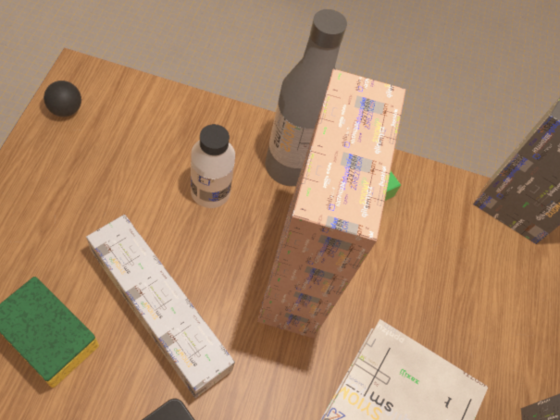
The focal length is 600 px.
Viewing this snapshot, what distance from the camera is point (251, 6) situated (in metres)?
1.717

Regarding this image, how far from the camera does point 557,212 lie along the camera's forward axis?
2.176ft

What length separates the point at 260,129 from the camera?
745 millimetres

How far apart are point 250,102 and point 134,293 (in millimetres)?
1035

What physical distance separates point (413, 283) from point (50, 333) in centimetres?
38.5

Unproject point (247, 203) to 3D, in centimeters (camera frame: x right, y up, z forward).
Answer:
(-3.8, 0.7, 69.2)

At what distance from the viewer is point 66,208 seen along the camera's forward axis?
65.7cm

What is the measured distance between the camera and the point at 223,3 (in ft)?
5.609

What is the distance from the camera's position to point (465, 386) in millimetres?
592

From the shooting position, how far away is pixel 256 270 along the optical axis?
0.653 metres

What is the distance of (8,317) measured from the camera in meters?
0.558

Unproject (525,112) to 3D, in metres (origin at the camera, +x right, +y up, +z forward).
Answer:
(0.671, 0.267, 1.664)

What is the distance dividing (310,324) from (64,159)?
342mm

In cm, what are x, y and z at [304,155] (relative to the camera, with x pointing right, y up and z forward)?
(2.6, 5.9, 65.5)

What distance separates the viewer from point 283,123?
62.1 centimetres
